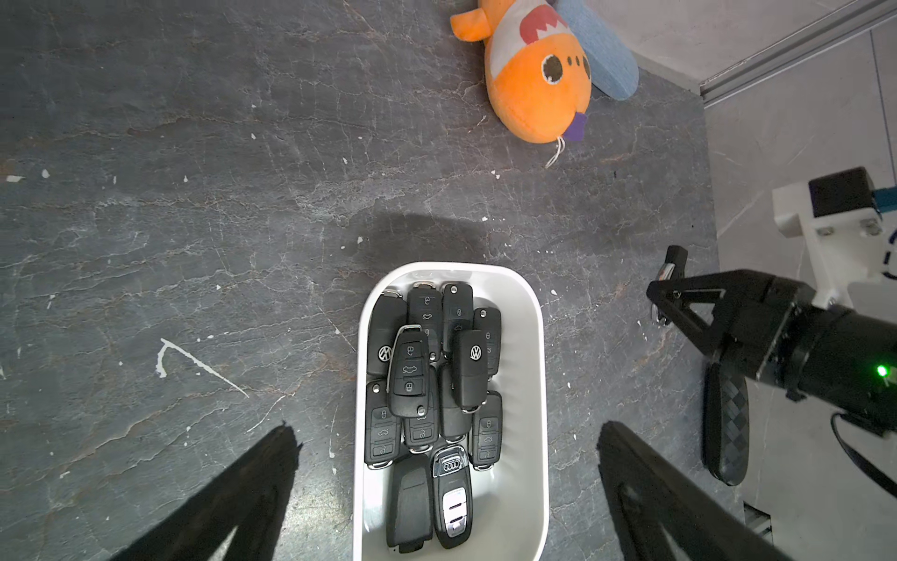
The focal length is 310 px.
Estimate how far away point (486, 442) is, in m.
0.30
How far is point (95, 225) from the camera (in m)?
0.21
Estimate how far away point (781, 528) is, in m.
0.54
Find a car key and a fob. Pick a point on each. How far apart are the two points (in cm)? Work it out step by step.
Car key: pixel (484, 445), depth: about 30.1 cm
Fob: pixel (453, 499), depth: about 28.5 cm
Offset across the image: about 4.8 cm
Depth offset = 30.1 - 28.5 = 1.6 cm
Straight-line distance = sqrt(offset across the image^2 + depth offset^2) = sqrt(4.8^2 + 1.6^2) = 5.1 cm
